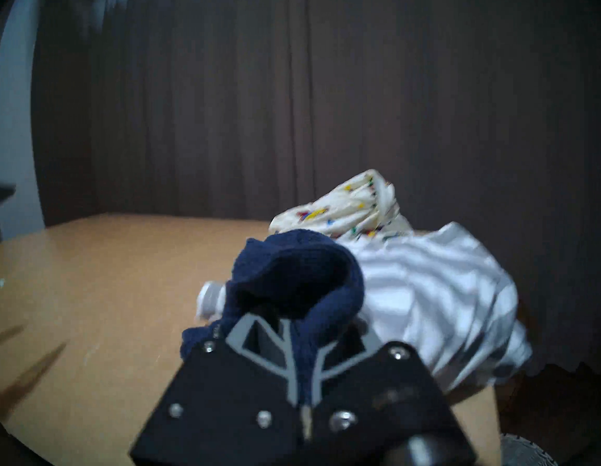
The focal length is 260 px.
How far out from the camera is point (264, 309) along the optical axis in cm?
10.2

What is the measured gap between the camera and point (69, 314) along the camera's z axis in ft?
0.846

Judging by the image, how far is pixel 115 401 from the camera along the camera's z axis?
0.499ft

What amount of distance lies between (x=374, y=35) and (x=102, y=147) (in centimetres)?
184.5

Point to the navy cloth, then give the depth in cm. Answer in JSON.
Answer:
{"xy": [292, 276], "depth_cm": 10.4}

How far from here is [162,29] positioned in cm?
117.8

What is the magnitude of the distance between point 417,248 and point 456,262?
0.033 meters

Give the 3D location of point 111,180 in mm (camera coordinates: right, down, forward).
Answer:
(-1325, -359, 1633)

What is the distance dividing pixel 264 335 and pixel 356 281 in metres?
0.039

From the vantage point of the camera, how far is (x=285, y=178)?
3.673ft

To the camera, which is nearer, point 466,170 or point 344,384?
point 344,384

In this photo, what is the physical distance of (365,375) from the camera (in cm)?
6.7

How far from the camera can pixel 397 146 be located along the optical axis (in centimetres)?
94.0

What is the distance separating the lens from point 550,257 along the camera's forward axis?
2.673 ft

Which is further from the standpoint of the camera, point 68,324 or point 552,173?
point 552,173

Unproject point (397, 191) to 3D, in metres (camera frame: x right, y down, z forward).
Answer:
(0.384, -0.164, 0.984)

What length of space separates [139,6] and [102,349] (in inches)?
78.09

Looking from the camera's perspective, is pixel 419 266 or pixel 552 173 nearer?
pixel 419 266
